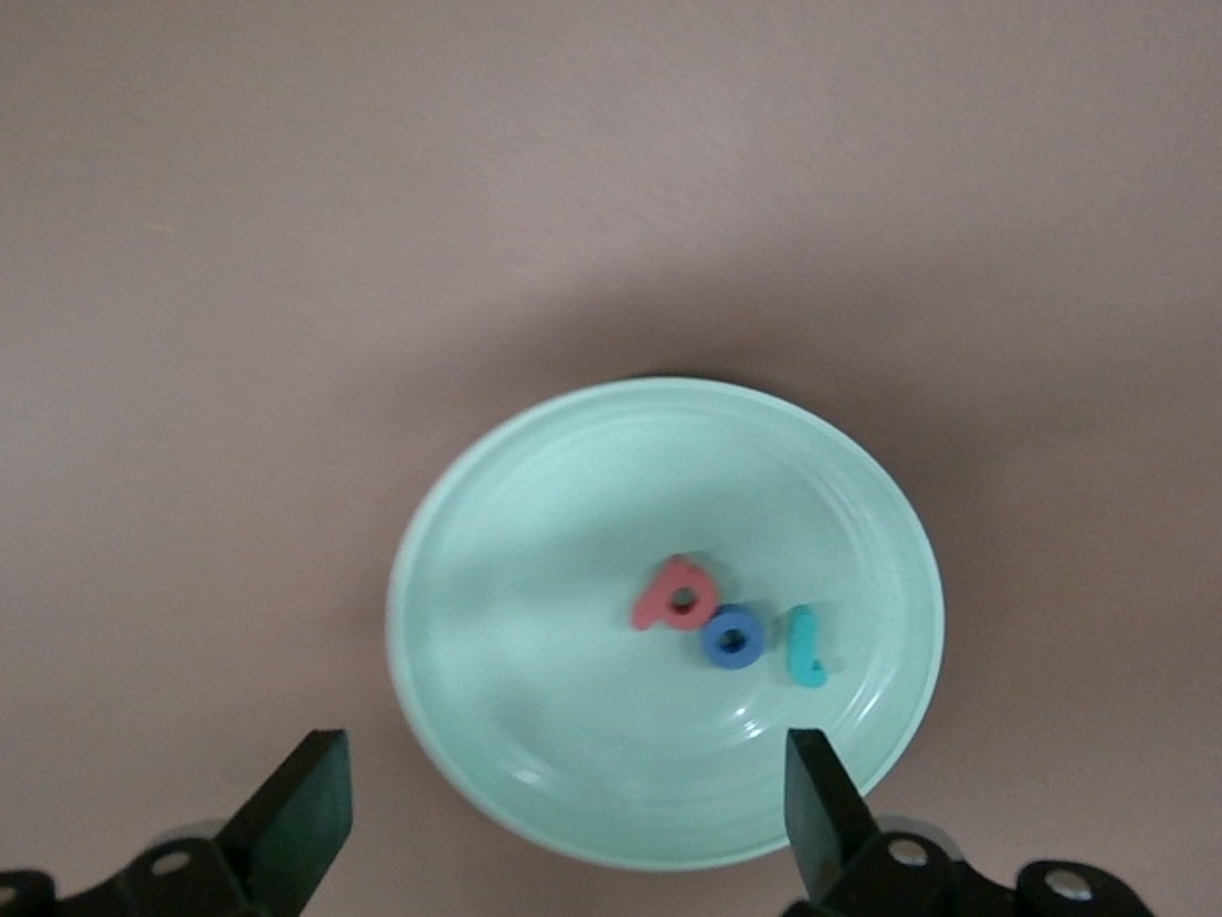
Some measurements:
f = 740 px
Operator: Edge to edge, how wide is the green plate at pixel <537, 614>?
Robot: Approximately 19.7 cm.
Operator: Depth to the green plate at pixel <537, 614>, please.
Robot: Maybe 28.5 cm.
